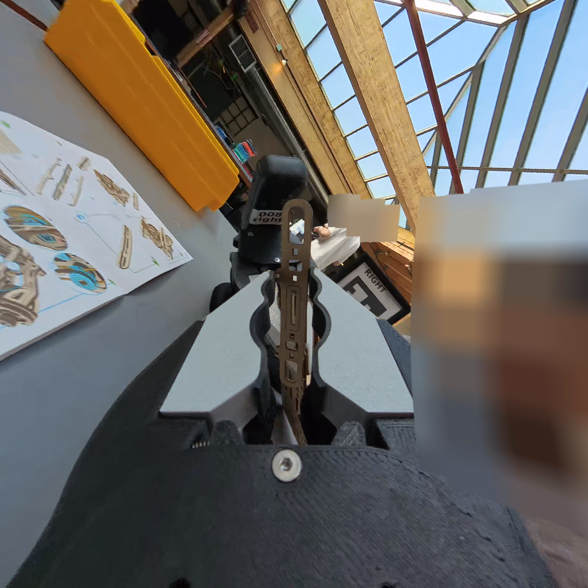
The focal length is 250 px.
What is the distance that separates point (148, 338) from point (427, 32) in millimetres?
6649

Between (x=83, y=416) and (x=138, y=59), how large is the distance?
17.77 inches

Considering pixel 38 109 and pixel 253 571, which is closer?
pixel 253 571

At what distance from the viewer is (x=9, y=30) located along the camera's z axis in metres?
0.26

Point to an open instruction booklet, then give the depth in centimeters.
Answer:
(69, 235), 16.6 centimeters

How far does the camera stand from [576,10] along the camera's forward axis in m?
3.09

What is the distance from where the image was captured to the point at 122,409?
0.07 meters

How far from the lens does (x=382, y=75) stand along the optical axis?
139.70 inches

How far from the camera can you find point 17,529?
0.266 ft

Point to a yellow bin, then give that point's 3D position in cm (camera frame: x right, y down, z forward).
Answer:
(136, 92), at (-22.6, -29.0, 35.4)

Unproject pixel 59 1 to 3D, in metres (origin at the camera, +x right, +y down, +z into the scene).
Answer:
(-2.750, -3.437, 2.898)

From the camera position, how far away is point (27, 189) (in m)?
0.16

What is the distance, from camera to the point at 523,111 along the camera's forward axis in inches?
156.82

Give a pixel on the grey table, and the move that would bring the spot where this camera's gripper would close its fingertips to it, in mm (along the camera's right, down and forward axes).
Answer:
(79, 366), offset (-110, 52, -26)

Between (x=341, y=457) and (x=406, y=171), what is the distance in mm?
4879

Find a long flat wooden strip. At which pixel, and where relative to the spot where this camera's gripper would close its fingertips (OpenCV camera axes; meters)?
[295,286], offset (0.001, 0.010, -0.003)

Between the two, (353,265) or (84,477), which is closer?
(84,477)

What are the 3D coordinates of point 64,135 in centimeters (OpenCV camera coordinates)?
(-22.0, -15.2, 23.6)

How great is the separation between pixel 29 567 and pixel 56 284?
0.13 m

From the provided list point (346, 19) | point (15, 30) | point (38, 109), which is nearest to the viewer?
point (38, 109)

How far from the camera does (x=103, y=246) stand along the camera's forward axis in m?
0.18
